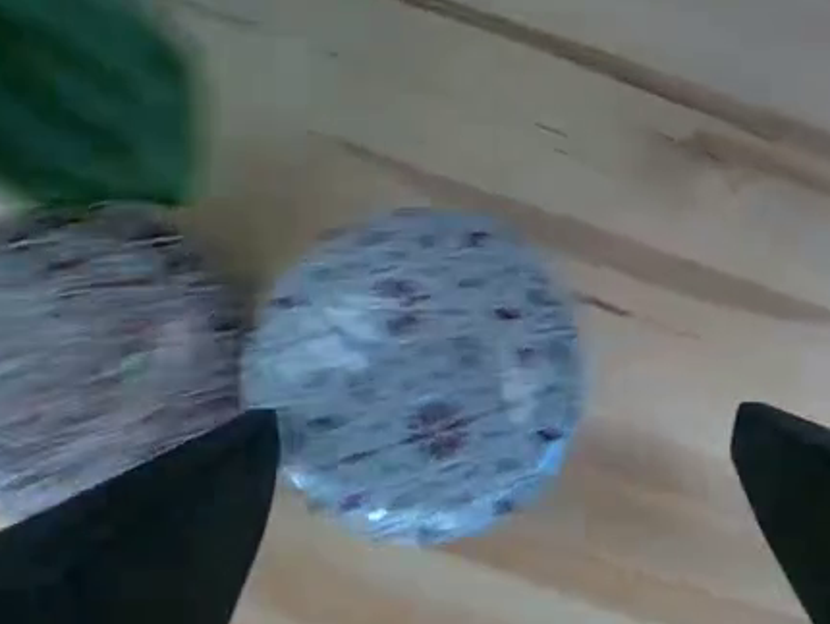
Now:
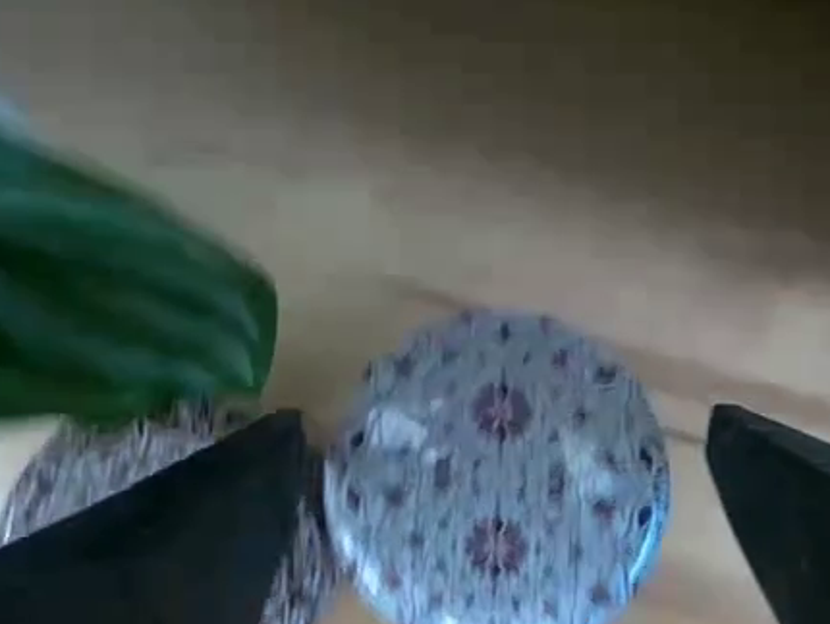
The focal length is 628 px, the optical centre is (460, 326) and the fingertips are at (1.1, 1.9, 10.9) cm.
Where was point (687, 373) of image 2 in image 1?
[616, 245]
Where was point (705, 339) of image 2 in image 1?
[635, 219]
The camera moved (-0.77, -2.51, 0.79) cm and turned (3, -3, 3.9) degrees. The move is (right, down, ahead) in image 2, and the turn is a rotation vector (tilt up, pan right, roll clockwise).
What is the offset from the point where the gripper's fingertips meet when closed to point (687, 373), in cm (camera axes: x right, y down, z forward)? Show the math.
Same point in image 1: (616, 245)
Lens distortion: small
Without the rotation = (616, 245) rotated by (-3, 3, -3.9) degrees = (646, 266)
Shift in y = 266 - 373 = -107 px
Pixels from centre = 266 - 326 = -60 px
Depth = (focal length * move down - pixels from centre * move ahead) / shift = (628 * (-2.51) - (-60) * 0.79) / (-107) = (-1576.28 - (-47.4)) / (-107) = -1528.88 / (-107) = 14.3 cm
Right of the camera = (x - centre x) * depth / focal length = (687 - 460) * 14.3 / 628 = 5.2 cm
Down from the camera = (y - centre y) * depth / focal length = (373 - 326) * 14.3 / 628 = 1.1 cm
Offset = (right, down, depth) - fingertips = (5.2, 1.1, 14.3) - (1.1, 1.9, 10.9) = (4.1, -0.8, 3.4) cm
Between the fingers? no
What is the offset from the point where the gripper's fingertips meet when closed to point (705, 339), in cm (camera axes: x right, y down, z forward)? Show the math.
Same point in image 1: (635, 219)
Lens distortion: small
Without the rotation = (635, 219) rotated by (-3, 3, -3.9) degrees = (663, 238)
Shift in y = 238 - 339 = -101 px
Pixels from centre = 238 - 326 = -88 px
Depth = (focal length * move down - pixels from centre * move ahead) / shift = (628 * (-2.51) - (-88) * 0.79) / (-101) = (-1576.28 - (-69.52)) / (-101) = -1506.76 / (-101) = 14.9 cm
Right of the camera = (x - centre x) * depth / focal length = (705 - 460) * 14.9 / 628 = 5.8 cm
Down from the camera = (y - centre y) * depth / focal length = (339 - 326) * 14.9 / 628 = 0.3 cm
Offset = (right, down, depth) - fingertips = (5.8, 0.3, 14.9) - (1.1, 1.9, 10.9) = (4.7, -1.6, 4.0) cm
Between the fingers? no
